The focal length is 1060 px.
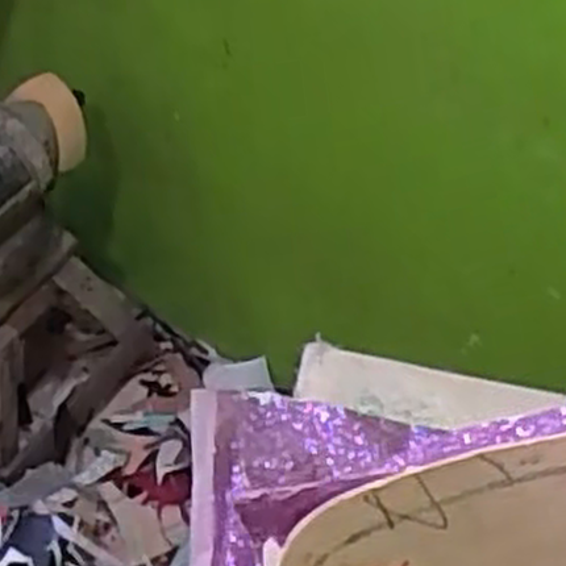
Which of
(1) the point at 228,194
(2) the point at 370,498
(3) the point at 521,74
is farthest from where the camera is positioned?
(1) the point at 228,194

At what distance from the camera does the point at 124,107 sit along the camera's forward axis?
1.407 meters

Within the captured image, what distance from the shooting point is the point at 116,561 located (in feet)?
4.351

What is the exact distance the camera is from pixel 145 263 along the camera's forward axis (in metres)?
1.626

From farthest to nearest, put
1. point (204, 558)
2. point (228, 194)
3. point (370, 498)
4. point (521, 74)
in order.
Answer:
point (228, 194) → point (521, 74) → point (204, 558) → point (370, 498)

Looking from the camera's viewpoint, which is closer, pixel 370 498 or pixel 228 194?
pixel 370 498

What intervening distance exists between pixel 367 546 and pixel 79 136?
1.115 m

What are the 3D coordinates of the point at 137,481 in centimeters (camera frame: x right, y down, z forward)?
(-19.4, 26.2, 141.4)

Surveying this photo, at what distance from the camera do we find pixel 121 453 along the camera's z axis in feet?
4.828

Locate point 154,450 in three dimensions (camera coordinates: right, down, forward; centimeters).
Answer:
(-17.6, 22.7, 144.7)

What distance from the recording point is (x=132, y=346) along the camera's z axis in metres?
1.574

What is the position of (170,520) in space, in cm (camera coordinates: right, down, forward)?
(-14.6, 30.4, 137.5)

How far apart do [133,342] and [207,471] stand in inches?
39.86

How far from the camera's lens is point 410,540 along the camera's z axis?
18.0 cm

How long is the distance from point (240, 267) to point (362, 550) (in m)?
1.431

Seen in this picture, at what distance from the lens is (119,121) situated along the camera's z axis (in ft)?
4.682

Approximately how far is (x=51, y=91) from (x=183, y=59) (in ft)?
0.607

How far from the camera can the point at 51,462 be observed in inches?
54.58

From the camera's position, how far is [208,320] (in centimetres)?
167.7

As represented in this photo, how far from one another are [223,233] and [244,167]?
0.132 meters

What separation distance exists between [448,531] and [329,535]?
0.064 ft

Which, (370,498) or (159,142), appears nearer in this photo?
(370,498)

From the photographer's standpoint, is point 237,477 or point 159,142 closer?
point 237,477
